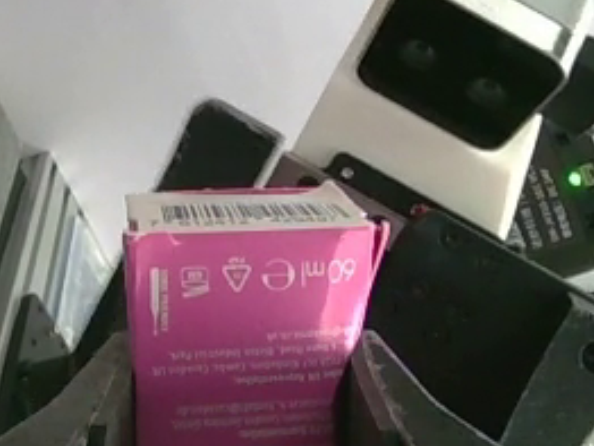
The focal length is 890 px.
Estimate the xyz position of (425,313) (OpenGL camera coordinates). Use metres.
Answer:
(0.030, -0.021, -0.211)

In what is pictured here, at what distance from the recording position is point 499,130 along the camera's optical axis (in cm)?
21.5

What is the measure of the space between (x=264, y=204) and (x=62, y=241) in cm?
71.0

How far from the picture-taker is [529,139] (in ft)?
0.733

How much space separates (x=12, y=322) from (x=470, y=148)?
0.499m

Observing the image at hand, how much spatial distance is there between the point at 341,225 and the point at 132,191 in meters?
0.790

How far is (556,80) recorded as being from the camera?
195mm

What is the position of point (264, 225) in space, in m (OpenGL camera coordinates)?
(-0.005, 0.000, -0.126)

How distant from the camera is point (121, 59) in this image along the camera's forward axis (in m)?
0.811

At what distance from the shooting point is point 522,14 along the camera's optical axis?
0.193m

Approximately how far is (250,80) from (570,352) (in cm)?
67.1

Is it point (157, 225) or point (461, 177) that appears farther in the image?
point (461, 177)

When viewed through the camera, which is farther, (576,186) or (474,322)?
(576,186)

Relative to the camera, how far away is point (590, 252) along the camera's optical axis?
0.921 ft

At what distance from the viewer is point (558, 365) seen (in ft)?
0.664

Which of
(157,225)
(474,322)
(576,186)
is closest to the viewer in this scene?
(157,225)

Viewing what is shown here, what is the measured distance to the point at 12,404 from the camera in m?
0.590

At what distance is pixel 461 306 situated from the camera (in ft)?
0.690

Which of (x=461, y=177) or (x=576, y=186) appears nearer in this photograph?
(x=461, y=177)

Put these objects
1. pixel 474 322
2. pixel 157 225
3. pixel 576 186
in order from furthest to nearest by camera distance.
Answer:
pixel 576 186
pixel 474 322
pixel 157 225

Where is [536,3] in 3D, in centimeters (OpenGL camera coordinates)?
(5.2, 4.8, -19.5)

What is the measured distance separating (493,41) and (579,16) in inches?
0.80

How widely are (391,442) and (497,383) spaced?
0.400 feet
